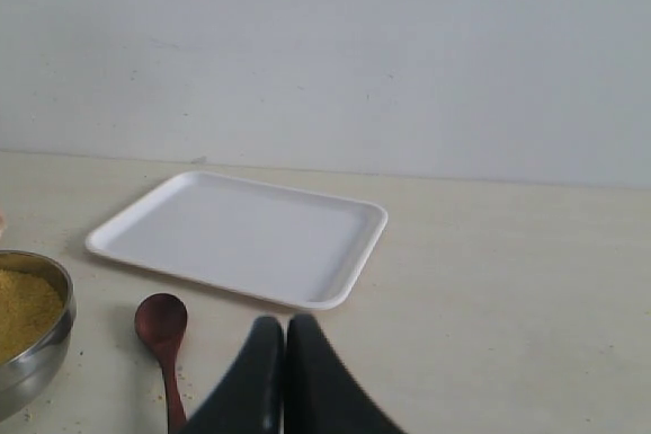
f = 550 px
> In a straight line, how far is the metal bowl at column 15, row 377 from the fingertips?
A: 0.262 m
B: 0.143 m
A
